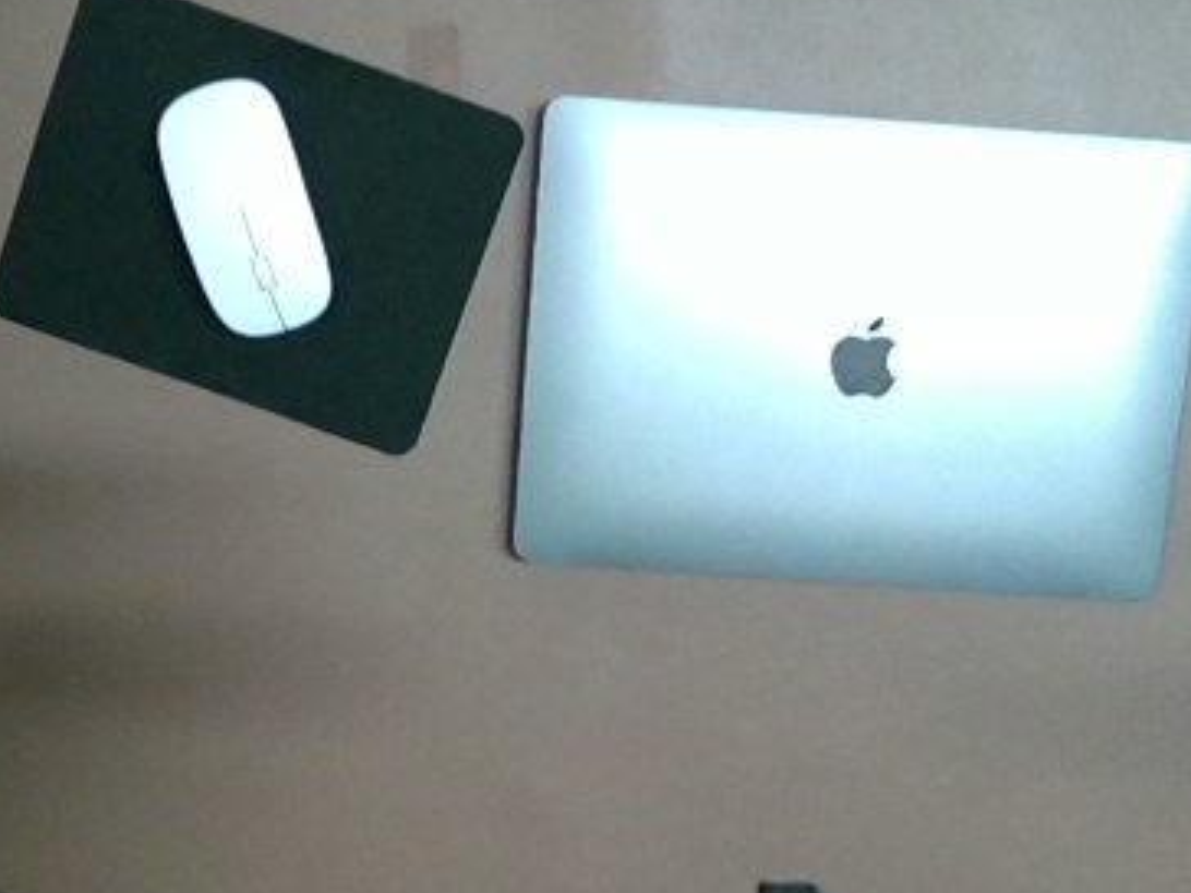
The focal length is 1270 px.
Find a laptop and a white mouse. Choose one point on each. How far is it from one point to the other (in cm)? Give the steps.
Laptop: pixel (839, 348), depth ≈ 57.3 cm
White mouse: pixel (237, 184), depth ≈ 55.0 cm
Difference across the image ≈ 27.7 cm
Depth difference = 57.3 − 55.0 = 2.3 cm
Straight-line distance = √(difference across the image² + depth difference²) = √(27.7² + 2.3²) = 27.8 cm
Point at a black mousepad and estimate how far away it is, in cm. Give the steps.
Position in the image: (404, 161)
Opposite edges: (38, 139), (469, 292)
Size in the image = √((469 − 38)² + (292 − 139)²) = 457 px
Physical size ≈ 20.6 cm
Depth = focal length × physical size ÷ size in the image = 1270 × 20.6 ÷ 457 = 57.2 cm
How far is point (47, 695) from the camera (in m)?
0.60
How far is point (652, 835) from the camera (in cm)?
61.0
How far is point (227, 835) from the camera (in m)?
0.61
